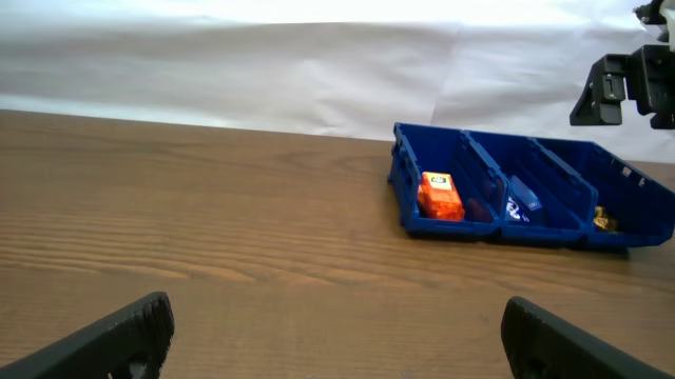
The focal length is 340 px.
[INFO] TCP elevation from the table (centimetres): 16.9
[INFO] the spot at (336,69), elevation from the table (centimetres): 12.0
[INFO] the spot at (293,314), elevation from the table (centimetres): 0.0
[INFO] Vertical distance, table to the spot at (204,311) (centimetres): 0.0
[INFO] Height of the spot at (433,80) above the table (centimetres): 12.0
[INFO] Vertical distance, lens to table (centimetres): 25.0
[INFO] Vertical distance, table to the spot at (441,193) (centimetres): 4.9
